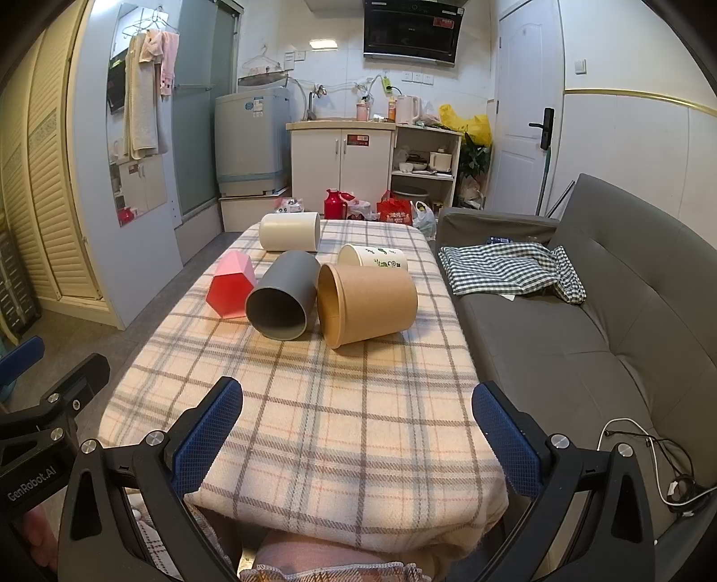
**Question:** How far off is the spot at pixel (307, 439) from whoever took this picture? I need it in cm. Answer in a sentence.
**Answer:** The spot at pixel (307, 439) is at a depth of 20.5 cm.

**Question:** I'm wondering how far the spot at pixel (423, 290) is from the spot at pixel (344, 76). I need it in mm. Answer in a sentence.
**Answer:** In the real scene, the spot at pixel (344, 76) and the spot at pixel (423, 290) are separated by 2192 mm, point to point.

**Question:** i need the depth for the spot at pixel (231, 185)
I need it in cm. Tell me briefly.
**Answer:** The depth of the spot at pixel (231, 185) is 174.3 cm.

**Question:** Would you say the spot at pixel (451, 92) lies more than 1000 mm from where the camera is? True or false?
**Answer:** true

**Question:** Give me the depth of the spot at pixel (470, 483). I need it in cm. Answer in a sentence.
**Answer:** The camera is separated from the spot at pixel (470, 483) by 17.1 cm.

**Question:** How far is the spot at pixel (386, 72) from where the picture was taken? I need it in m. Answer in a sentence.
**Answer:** The range from the camera to the spot at pixel (386, 72) is 1.632 m.

